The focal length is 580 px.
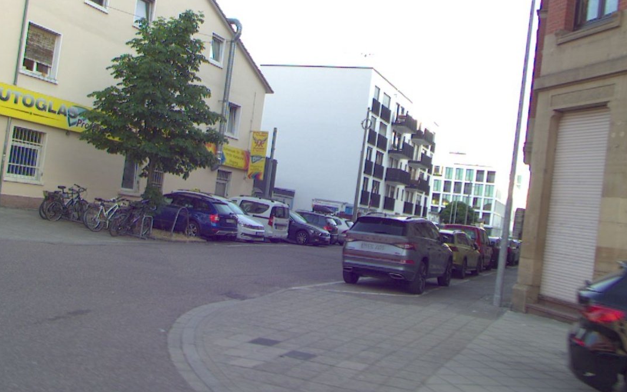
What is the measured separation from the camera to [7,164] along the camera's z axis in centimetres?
1926

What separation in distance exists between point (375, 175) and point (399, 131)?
8.49m

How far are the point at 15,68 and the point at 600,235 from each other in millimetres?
18069

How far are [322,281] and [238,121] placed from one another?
61.0 feet

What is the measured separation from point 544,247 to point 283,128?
4792 centimetres

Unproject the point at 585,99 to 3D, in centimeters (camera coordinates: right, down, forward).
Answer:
(490, -168, 1076)

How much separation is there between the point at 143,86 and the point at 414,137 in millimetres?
54926

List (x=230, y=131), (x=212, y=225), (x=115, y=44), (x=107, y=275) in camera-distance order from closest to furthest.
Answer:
(x=107, y=275) < (x=212, y=225) < (x=115, y=44) < (x=230, y=131)

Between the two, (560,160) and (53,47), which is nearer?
(560,160)

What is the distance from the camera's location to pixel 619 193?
981cm

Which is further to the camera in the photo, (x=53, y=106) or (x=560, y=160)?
(x=53, y=106)

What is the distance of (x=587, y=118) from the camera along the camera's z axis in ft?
36.0

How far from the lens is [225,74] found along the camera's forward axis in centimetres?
2984

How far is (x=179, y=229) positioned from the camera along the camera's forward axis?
67.8 feet

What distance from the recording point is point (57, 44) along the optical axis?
20692mm

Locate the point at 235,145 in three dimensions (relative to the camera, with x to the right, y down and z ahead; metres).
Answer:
(-4.25, -2.64, 31.30)

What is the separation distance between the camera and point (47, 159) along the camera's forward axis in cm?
2066

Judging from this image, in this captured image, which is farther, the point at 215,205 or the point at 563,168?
the point at 215,205

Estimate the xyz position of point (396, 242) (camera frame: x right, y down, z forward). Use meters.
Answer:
(1.75, 0.96, 12.44)

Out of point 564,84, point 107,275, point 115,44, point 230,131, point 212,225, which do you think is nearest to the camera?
point 107,275

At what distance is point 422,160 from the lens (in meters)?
70.2

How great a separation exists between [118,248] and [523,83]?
10.2 meters

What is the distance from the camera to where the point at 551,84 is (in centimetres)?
1143
